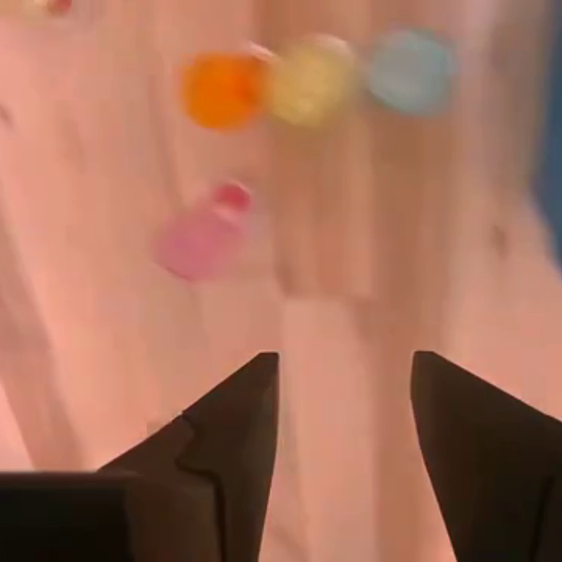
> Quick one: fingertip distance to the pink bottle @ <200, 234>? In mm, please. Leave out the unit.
152
